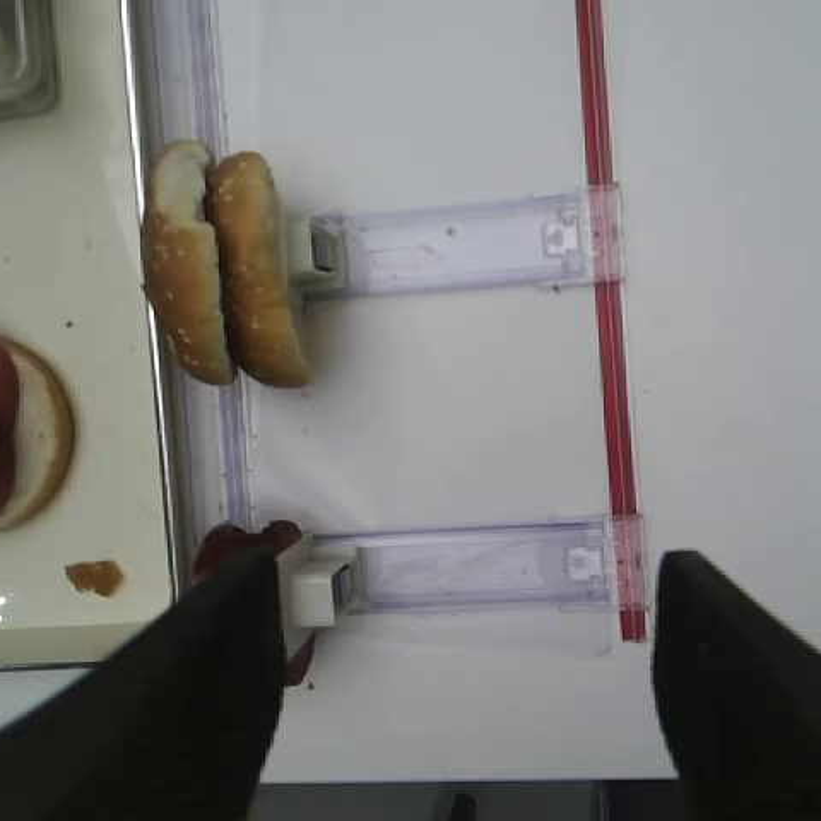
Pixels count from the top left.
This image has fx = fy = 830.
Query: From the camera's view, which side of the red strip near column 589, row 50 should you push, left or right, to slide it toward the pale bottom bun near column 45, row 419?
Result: right
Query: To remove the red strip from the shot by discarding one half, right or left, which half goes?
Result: right
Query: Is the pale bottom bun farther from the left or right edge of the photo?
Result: right
